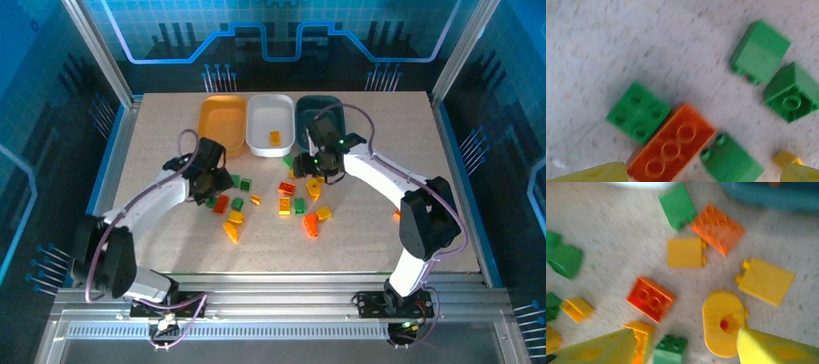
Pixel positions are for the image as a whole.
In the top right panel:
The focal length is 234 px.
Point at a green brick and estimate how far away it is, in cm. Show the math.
Location: (732, 165)
Opposite edges: (714, 179), (744, 149)
Apparent size = √((744 − 714)² + (179 − 149)²) = 42 px
Physical size ≈ 3.1 cm
Distance = focal length × physical size ÷ apparent size = 234 × 3.1 ÷ 42 = 17.3 cm
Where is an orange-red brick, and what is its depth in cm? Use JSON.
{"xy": [671, 148], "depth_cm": 16.2}
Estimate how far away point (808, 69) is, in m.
0.201
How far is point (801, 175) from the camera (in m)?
0.077
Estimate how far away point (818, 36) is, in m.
0.199
